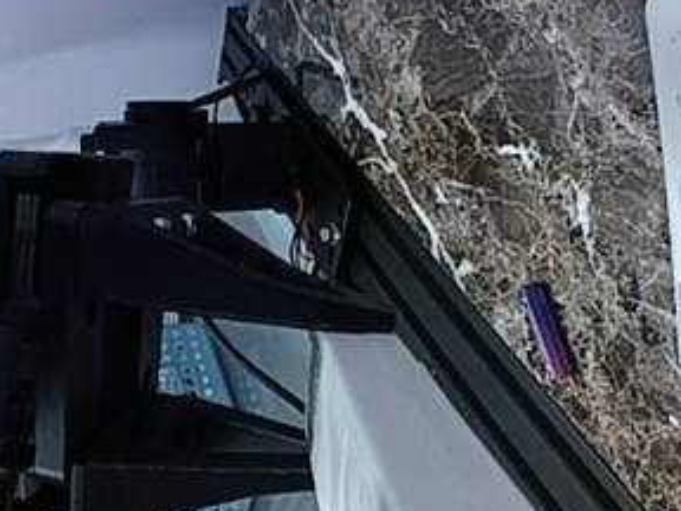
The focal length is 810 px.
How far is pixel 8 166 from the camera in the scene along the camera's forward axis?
7.21 inches

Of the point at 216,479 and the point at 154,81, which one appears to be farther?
the point at 154,81

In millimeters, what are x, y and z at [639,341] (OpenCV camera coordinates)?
(112, 34, 290)

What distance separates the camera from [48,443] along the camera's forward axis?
7.42 inches

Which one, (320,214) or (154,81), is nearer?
(320,214)

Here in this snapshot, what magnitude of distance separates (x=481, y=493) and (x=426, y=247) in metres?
0.33

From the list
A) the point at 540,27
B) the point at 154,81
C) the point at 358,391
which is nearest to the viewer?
the point at 358,391

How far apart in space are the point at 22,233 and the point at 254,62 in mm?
482

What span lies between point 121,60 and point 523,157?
1.528 ft

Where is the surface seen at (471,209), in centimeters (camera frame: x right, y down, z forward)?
(6.3, -2.2, 38.6)

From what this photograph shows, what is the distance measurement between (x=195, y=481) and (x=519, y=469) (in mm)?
217

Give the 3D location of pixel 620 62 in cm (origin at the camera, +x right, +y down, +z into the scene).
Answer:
(10.4, -7.1, 28.3)

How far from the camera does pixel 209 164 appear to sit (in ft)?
1.74

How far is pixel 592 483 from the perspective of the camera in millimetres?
320

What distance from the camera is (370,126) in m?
0.47

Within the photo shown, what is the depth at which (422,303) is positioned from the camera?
1.434 ft

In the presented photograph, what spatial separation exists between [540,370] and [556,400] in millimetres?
16

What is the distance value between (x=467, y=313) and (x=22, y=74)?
0.48 meters

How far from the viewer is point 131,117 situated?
0.49m

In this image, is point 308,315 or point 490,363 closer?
point 308,315

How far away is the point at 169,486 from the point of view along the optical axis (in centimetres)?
19.1

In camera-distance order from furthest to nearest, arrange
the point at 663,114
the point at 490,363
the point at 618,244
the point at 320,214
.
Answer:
the point at 320,214 → the point at 490,363 → the point at 618,244 → the point at 663,114

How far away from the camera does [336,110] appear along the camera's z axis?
517mm
